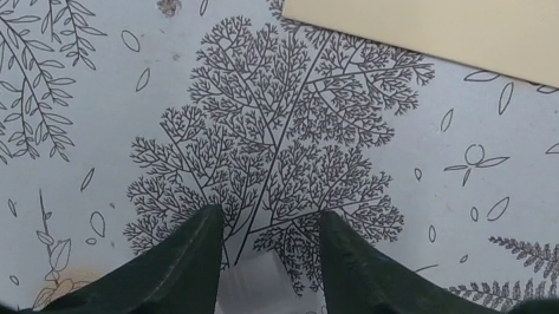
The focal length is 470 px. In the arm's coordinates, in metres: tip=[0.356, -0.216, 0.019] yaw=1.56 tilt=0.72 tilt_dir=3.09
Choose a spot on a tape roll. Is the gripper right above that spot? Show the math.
Tape roll: at (255, 293)
Spot straight below the gripper: (270, 216)
Error right in the image ≈ -0.005 m
Error up in the image ≈ -0.027 m
Image right, in the arm's axes = (cos(yaw), sin(yaw)) = (cos(1.56), sin(1.56)) = (0.011, 1.000)
Image up, in the arm's axes = (-sin(yaw), cos(yaw)) = (-1.000, 0.011)
Move = error right × image right + error up × image up = -0.005 × (0.011, 1.000) + (-0.027) × (-1.000, 0.011) = (0.027, -0.005) m
Target = tip + move = (0.356, -0.216) + (0.027, -0.005) = (0.383, -0.221) m
Distance to move = √(0.027² + (-0.005)²) = 0.027 m
Lined up (within 0.02 m)? 0.027 ≥ 0.02, so no
